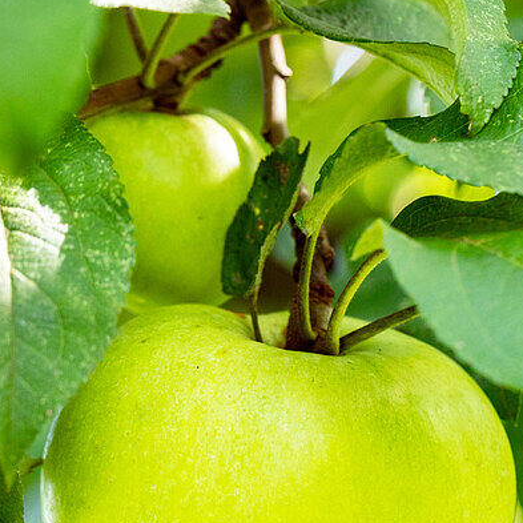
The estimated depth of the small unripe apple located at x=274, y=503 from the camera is 25.3 cm.
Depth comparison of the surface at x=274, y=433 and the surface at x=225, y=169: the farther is the surface at x=225, y=169.
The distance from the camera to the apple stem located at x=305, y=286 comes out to 27.9 cm.
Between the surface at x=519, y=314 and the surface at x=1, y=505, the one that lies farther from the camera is the surface at x=1, y=505.
